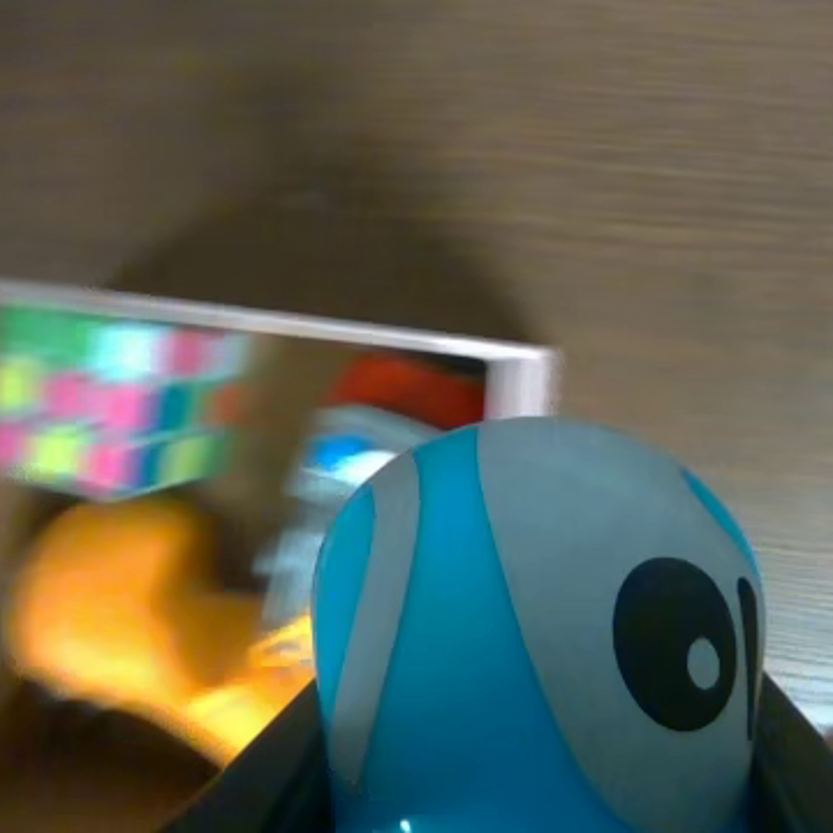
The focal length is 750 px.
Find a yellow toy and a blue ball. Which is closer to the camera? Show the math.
Yellow toy: pixel (146, 644), depth ≈ 24.1 cm
Blue ball: pixel (537, 581), depth ≈ 7.3 cm
Compare the depths: 7.3 < 24.1
Answer: blue ball
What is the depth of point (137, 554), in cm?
25.1
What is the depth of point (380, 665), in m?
0.071
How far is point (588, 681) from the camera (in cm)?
6.9
